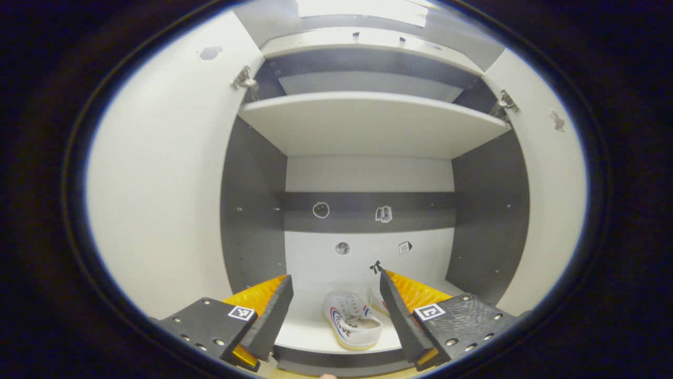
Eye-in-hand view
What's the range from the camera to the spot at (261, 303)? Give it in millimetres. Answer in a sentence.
The camera is separated from the spot at (261, 303) by 77 millimeters.
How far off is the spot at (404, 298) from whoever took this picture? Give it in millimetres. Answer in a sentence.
The distance from the camera to the spot at (404, 298) is 84 millimeters.
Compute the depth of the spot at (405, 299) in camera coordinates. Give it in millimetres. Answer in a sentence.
The picture puts the spot at (405, 299) at a depth of 82 millimeters.
